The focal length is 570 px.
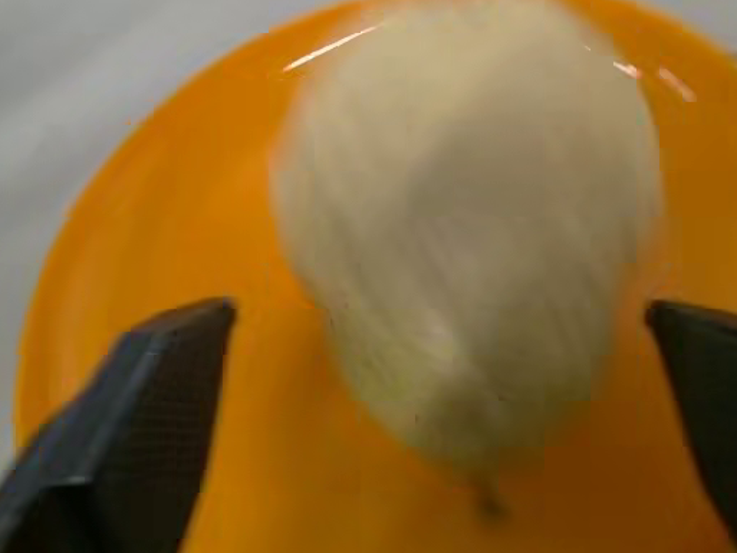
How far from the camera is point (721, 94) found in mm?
145

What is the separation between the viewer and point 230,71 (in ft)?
0.68

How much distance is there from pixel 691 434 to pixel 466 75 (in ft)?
0.21

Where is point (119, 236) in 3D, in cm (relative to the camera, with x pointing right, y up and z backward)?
(-8.3, 1.3, -18.6)

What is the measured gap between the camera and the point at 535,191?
9.2cm

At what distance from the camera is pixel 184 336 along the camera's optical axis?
7.8cm

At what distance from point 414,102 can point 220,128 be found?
0.13m

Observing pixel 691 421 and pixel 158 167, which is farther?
pixel 158 167

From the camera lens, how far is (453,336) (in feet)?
0.29

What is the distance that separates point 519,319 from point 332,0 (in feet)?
0.67

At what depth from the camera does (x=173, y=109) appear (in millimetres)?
203

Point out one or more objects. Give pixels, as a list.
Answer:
- fruit (469,214)

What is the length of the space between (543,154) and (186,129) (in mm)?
149

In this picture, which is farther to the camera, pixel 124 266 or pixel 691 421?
pixel 124 266

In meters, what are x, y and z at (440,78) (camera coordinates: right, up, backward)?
(0.011, 0.032, -0.091)

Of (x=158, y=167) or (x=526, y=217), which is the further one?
(x=158, y=167)

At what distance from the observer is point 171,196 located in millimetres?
192

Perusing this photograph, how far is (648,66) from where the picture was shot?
155 mm
